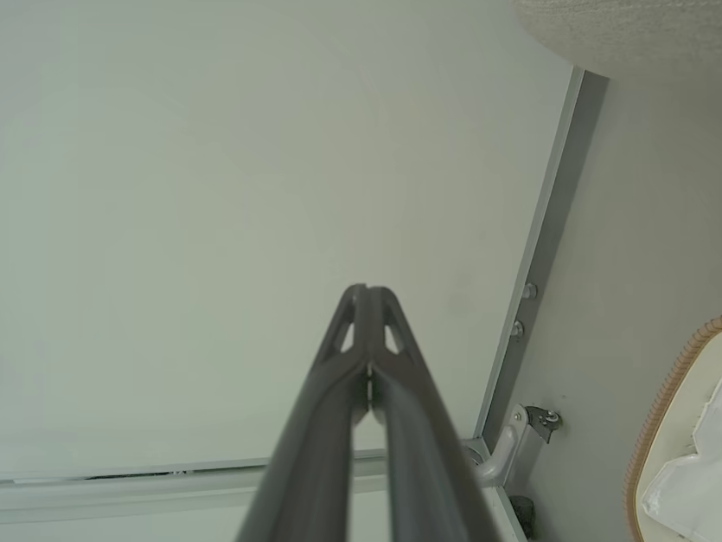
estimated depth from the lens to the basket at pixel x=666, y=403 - 41.5 cm
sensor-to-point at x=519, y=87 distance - 66.9 cm
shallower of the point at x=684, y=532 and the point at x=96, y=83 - the point at x=684, y=532
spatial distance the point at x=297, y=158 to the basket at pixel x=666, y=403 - 57.6 cm
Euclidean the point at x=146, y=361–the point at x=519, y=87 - 81.3 cm
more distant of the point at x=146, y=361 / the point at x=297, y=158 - the point at x=146, y=361
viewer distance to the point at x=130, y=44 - 56.8 cm
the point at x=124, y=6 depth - 54.7 cm
